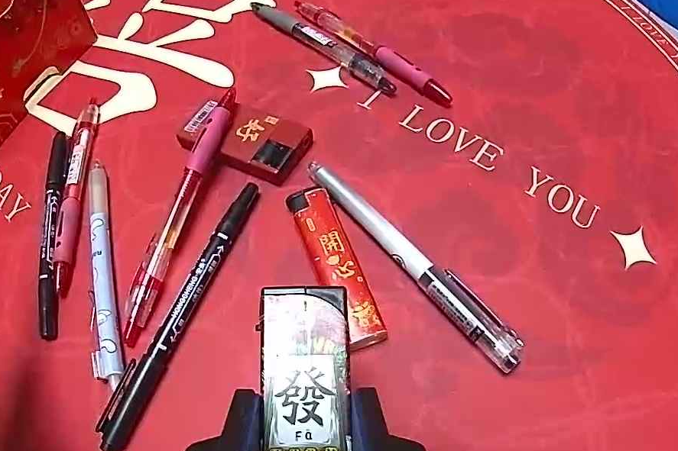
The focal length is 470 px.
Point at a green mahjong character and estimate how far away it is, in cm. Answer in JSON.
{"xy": [305, 410], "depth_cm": 11.2}
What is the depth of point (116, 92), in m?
0.28
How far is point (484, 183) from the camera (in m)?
0.22
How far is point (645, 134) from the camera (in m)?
0.22
